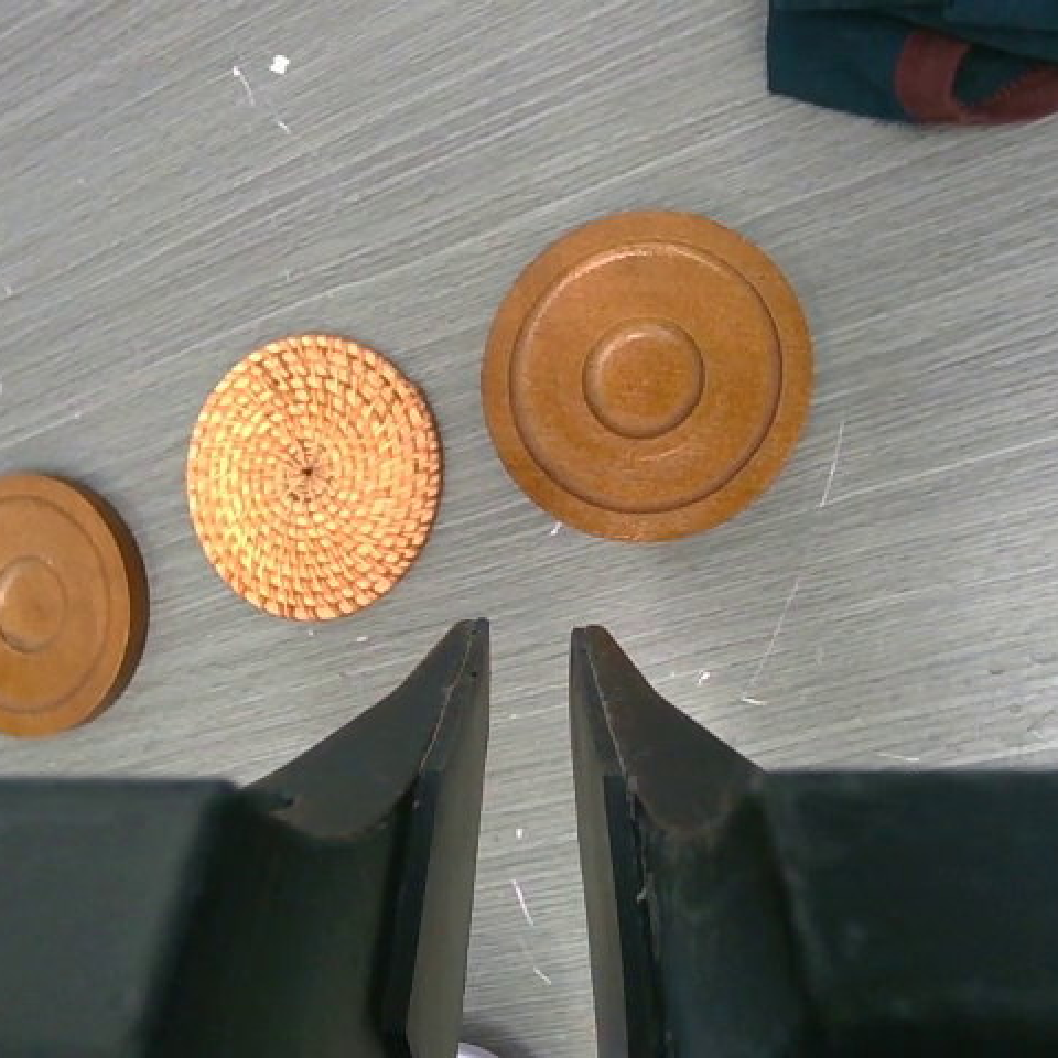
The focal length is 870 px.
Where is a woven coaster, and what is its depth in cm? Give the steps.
Location: (314, 450)
Edge pixels: (314, 336), (314, 618)
Size in pixels = 618 − 336 = 282 px
Real size ≈ 10.6 cm
Distance from the camera = focal length × real size ÷ size in pixels = 870 × 10.6 ÷ 282 = 32.7 cm
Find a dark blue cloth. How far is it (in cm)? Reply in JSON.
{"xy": [856, 56], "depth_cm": 25.8}
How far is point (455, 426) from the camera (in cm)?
31.5
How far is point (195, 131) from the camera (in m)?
0.345
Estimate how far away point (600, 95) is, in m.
0.300
